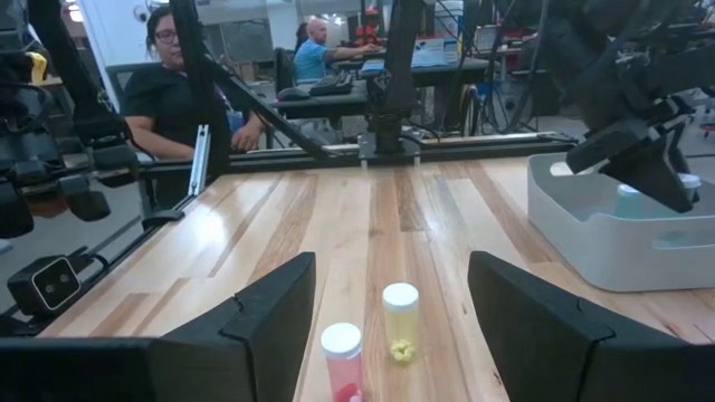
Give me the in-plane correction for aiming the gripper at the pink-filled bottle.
22 mm left, 110 mm down
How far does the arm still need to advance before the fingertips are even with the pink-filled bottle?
93 mm
